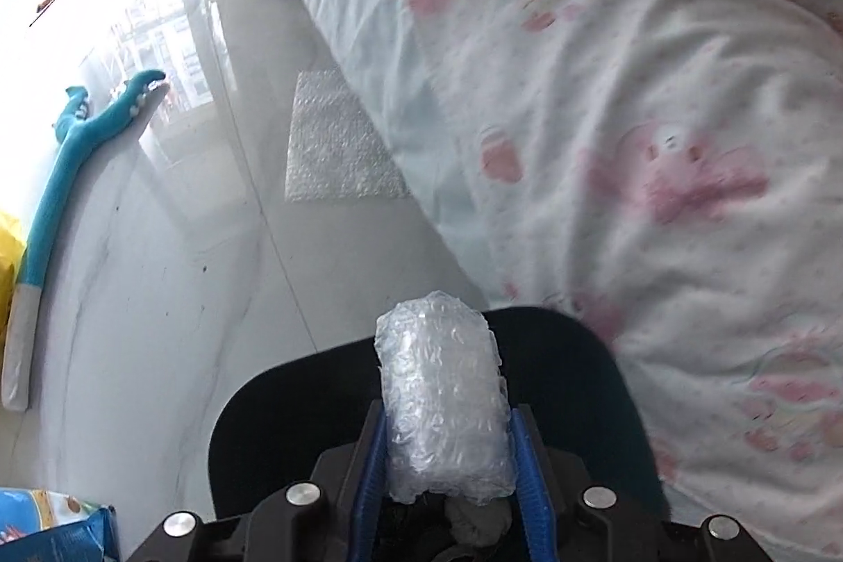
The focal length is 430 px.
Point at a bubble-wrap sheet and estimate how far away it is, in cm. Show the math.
Position in the image: (439, 356)
Opposite edges: (384, 404), (504, 393)
Apparent span = √((504 - 384)² + (404 - 393)²) = 121 px
Physical span ≈ 3.3 cm
Distance = focal length × physical span / apparent span = 430 × 3.3 / 121 = 11.7 cm
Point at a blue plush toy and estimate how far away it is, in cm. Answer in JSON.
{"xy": [142, 95], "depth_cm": 55.7}
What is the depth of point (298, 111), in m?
0.602
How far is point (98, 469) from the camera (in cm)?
37.0
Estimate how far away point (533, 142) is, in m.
0.194
